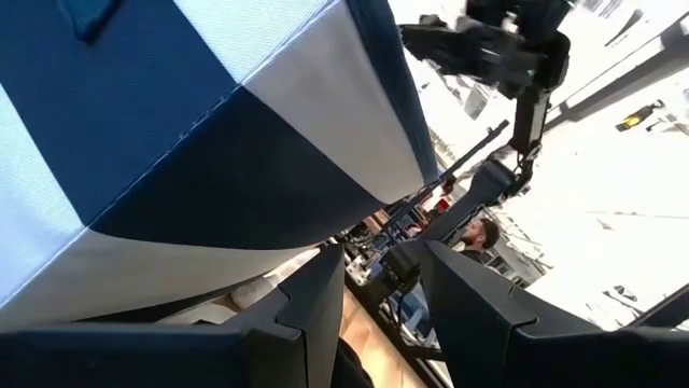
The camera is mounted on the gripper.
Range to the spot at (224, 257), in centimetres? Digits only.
17.8
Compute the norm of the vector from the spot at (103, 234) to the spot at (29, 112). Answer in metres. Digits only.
0.046
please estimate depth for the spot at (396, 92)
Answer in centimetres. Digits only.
12.2
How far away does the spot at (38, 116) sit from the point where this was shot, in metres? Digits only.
0.109
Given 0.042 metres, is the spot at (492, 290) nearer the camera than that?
No.
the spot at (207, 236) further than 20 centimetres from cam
No.
